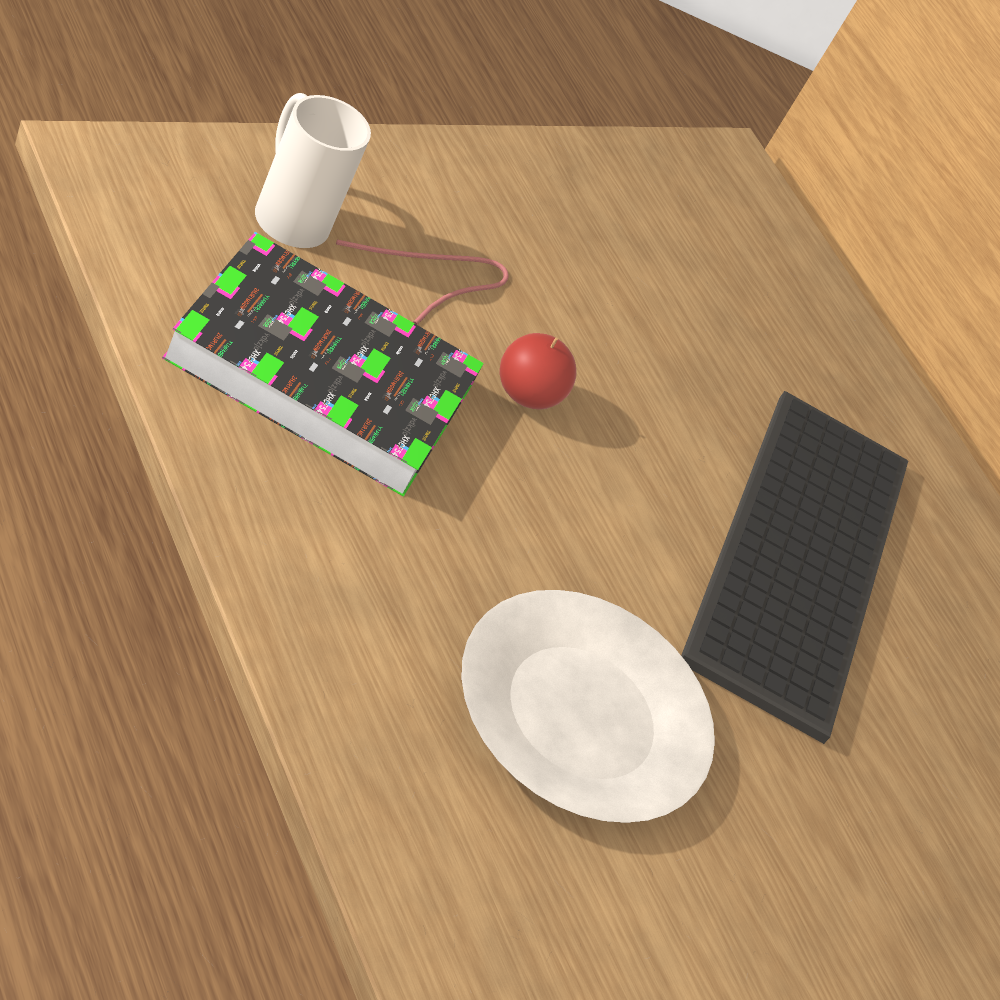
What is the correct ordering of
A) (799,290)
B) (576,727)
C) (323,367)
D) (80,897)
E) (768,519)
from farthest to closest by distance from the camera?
(80,897), (799,290), (768,519), (323,367), (576,727)

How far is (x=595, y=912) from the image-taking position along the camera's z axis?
129.8cm

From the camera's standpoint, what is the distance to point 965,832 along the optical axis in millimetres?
1477

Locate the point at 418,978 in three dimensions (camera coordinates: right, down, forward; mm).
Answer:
(-52, 306, 1214)

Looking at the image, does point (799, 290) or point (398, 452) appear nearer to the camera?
point (398, 452)

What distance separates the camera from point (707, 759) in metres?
1.401

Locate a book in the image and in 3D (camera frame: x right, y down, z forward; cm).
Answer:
[324,362], at (-13.8, -10.8, 149.2)

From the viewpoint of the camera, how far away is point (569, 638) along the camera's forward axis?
4.727ft

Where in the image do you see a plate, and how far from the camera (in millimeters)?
(588, 706), 1408 millimeters

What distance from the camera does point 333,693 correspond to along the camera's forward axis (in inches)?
52.47

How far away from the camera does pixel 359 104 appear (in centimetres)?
328.8

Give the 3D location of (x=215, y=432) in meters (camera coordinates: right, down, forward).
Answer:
(-0.217, -0.051, 1.448)

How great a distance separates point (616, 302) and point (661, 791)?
0.534 meters

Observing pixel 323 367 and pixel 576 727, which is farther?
pixel 323 367

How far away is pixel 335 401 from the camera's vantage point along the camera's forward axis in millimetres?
1469

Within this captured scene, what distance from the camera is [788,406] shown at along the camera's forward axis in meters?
1.710

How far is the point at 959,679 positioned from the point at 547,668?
388 mm

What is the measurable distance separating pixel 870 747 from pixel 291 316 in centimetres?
57.0

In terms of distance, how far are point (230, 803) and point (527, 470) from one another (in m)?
0.914
